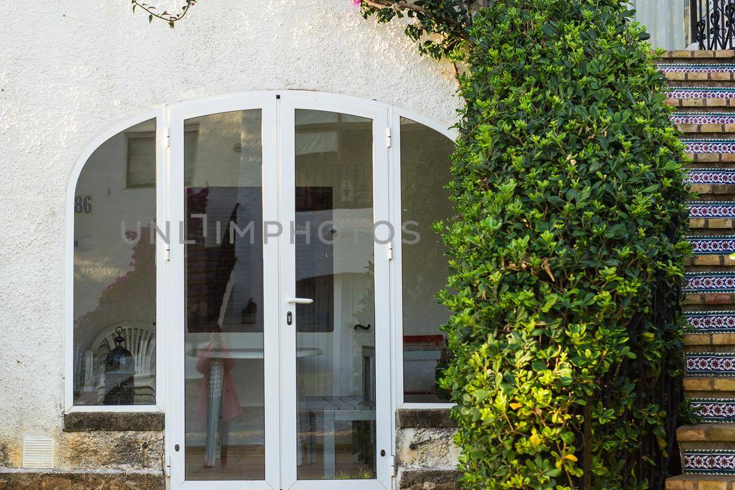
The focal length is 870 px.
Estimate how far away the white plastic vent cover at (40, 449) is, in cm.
528.1
